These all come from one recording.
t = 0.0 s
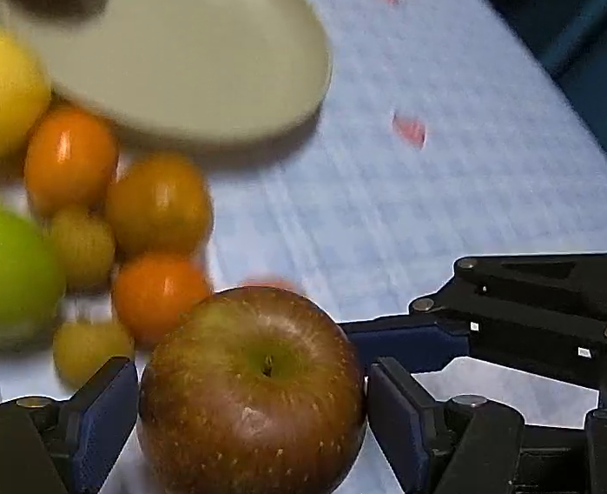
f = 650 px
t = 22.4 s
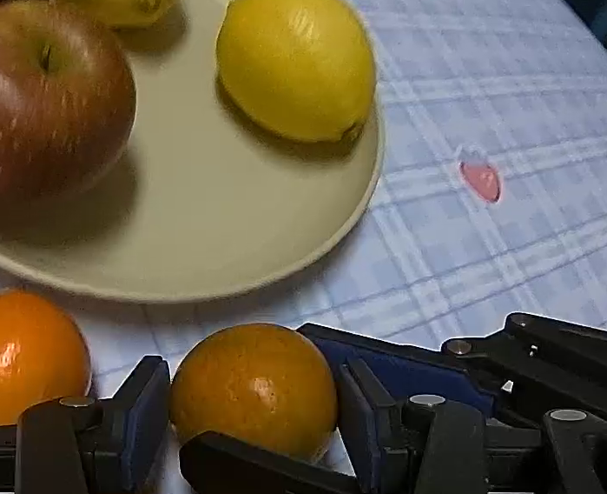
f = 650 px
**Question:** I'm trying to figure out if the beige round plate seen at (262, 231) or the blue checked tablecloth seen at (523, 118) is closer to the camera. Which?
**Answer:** beige round plate

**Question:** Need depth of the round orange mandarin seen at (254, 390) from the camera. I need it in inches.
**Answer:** 5.7

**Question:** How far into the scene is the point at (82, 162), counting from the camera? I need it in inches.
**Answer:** 6.3

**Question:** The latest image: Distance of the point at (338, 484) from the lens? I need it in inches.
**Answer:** 4.7

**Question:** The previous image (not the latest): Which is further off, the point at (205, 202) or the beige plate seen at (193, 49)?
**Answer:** beige plate seen at (193, 49)

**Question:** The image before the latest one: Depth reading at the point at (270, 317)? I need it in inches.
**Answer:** 6.0

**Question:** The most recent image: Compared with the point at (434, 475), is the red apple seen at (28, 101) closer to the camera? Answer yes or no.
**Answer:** no

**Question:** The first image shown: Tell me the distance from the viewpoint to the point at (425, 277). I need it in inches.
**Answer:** 12.6

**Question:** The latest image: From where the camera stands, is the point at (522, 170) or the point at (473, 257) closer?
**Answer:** point at (473, 257)

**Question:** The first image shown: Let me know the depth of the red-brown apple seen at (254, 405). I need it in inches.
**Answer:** 5.4

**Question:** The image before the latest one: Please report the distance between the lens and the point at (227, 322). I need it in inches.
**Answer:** 6.0

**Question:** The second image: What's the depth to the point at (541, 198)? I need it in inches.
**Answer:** 12.2

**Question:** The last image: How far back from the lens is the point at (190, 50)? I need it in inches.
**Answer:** 9.7

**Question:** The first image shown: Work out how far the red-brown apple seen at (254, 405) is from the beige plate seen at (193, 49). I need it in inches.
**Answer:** 9.1

